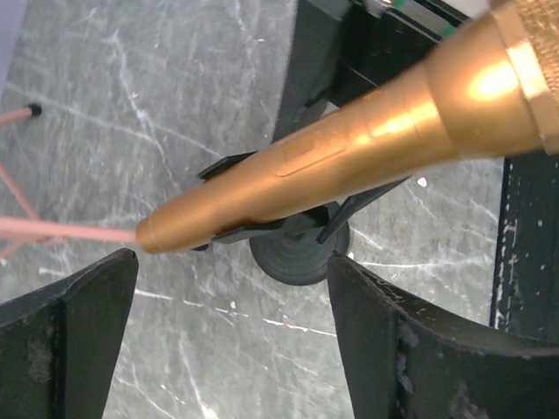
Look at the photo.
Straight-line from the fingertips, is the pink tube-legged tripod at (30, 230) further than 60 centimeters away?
No

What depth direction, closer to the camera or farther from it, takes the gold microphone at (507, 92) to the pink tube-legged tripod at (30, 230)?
farther

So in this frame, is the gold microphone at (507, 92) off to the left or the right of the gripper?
right

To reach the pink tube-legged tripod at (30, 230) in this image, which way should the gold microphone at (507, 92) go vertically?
down

